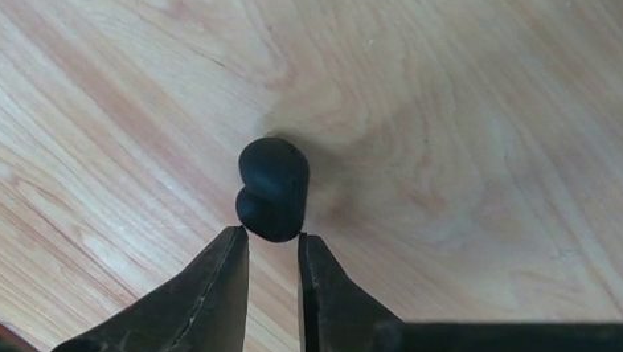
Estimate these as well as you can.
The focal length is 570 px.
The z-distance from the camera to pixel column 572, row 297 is 151mm.
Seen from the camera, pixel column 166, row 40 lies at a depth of 134mm.
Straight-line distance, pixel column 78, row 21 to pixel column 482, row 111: 98mm.
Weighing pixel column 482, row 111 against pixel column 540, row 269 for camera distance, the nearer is pixel column 482, row 111.
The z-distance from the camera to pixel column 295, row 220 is 145mm.
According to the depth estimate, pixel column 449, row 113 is 129mm from the camera.
